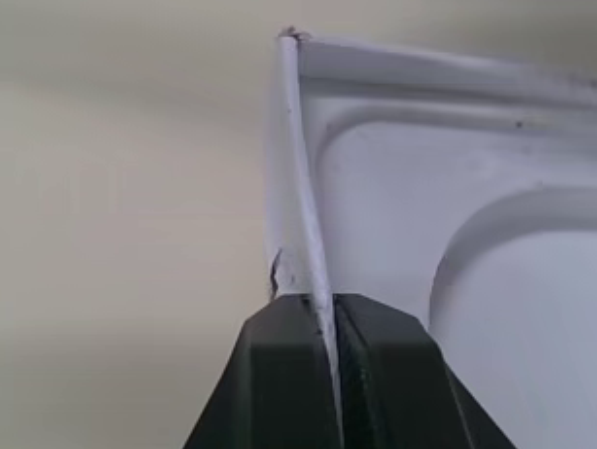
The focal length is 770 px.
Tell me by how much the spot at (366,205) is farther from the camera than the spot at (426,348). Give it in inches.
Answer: ~1.4 in
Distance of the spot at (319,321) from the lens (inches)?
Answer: ~3.3 in
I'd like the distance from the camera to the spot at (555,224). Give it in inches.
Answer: ~4.9 in
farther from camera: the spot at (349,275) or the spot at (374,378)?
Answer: the spot at (349,275)
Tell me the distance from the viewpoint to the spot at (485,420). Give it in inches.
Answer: ~2.8 in
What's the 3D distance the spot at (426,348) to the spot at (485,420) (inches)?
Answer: ~0.4 in
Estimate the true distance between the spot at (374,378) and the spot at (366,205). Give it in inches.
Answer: ~1.8 in
